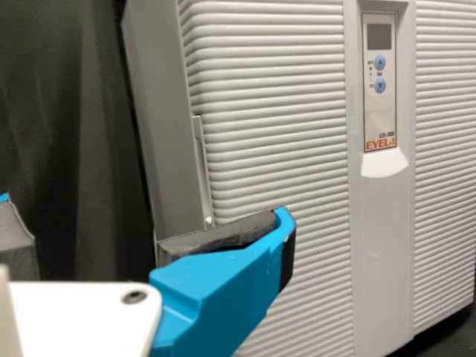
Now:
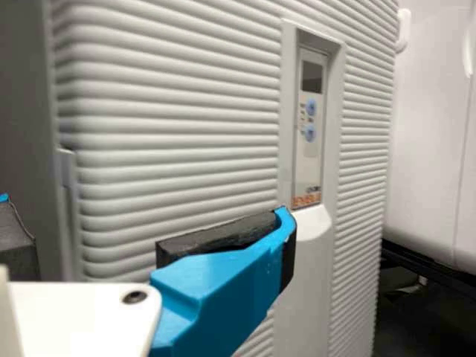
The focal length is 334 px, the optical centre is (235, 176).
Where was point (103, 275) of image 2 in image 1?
[223, 190]
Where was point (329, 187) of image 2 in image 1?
[405, 130]
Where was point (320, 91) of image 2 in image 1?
[389, 47]
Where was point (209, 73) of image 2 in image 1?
[282, 51]
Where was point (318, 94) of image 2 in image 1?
[387, 50]
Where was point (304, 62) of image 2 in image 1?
[369, 25]
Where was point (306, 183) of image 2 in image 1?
[379, 130]
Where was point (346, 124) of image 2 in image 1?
[421, 72]
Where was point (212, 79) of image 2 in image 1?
[285, 55]
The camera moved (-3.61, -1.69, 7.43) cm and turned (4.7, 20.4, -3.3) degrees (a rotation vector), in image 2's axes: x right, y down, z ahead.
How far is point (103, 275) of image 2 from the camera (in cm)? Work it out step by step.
In image 1: (223, 190)
Lens distortion: small
Corrected for the turn = (223, 190) rotated by (-4.7, -20.4, 3.3) degrees = (95, 216)
Disparity in y = 216 - 275 = -59 px
Pixels from centre = 216 - 176 = 40 px
Depth = (focal length × move down - pixels from centre × move ahead) / disparity = (334 × (-1.69) - 40 × 7.43) / (-59) = (-564.46 - 297.2) / (-59) = -861.66 / (-59) = 14.6 cm
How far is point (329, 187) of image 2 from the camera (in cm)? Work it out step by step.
In image 1: (405, 130)
Lens distortion: small
Corrected for the turn = (405, 130) rotated by (-4.7, -20.4, 3.3) degrees = (274, 167)
Disparity in x = 274 - 329 = -55 px
Pixels from centre = 274 - 235 = 39 px
Depth = (focal length × move right - pixels from centre × move ahead) / disparity = (334 × (-3.61) - 39 × 7.43) / (-55) = (-1205.74 - 289.77) / (-55) = -1495.51 / (-55) = 27.2 cm
